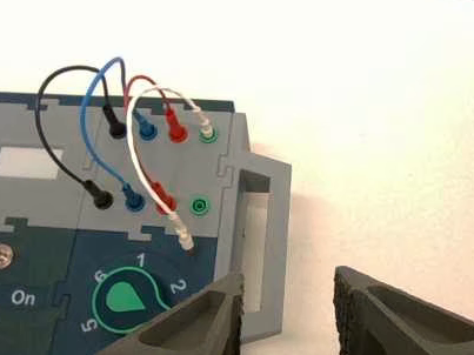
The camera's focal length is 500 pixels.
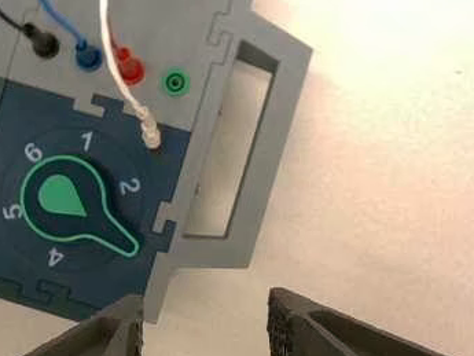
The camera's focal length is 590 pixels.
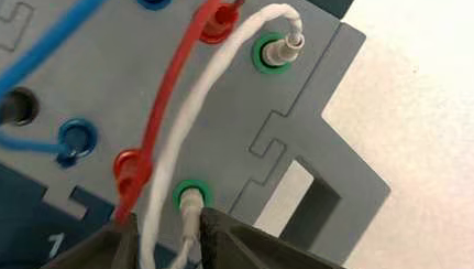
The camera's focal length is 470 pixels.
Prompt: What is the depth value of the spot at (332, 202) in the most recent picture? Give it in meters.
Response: 0.180

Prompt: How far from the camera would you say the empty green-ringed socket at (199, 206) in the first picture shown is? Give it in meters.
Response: 0.349

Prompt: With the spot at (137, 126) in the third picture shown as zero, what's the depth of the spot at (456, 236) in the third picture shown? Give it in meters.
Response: 0.124

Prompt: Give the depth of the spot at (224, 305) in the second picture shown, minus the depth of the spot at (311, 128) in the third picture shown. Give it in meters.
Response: 0.210

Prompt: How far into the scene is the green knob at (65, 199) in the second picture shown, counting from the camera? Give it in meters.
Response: 0.271

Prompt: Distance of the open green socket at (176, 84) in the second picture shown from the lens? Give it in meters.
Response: 0.297

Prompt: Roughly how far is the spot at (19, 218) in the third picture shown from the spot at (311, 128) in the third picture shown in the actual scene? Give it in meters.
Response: 0.109

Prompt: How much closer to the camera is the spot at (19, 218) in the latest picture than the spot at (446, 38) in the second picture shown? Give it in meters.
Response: 0.238

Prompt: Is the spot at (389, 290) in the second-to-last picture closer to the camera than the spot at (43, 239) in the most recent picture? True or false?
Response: false

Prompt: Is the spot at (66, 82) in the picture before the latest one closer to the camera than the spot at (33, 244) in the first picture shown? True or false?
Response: true

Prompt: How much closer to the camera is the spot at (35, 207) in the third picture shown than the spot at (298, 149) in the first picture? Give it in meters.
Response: 0.298

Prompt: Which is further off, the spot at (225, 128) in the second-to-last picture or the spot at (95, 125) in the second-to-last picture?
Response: spot at (225, 128) in the second-to-last picture

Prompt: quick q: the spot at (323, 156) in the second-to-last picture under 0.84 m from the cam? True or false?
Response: true

